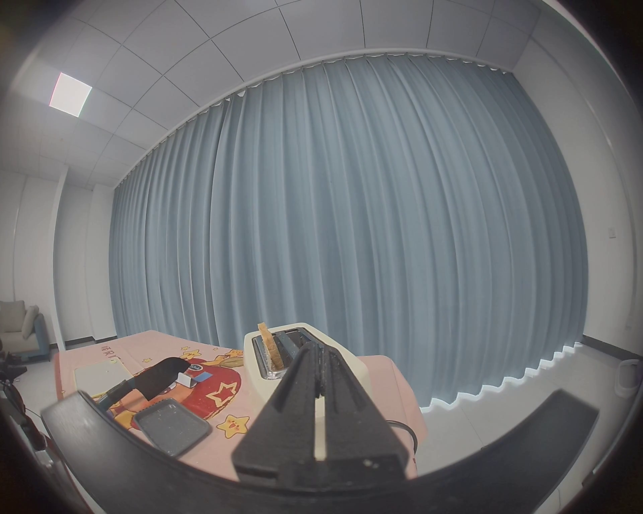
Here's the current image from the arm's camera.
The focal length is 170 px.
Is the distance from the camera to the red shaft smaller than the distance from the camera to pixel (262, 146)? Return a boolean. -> no red shaft in view
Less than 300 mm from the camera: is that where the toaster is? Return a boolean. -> true
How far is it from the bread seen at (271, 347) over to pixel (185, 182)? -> 1845 mm
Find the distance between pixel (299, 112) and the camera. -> 1095 mm
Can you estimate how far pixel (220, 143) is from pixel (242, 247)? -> 970 mm
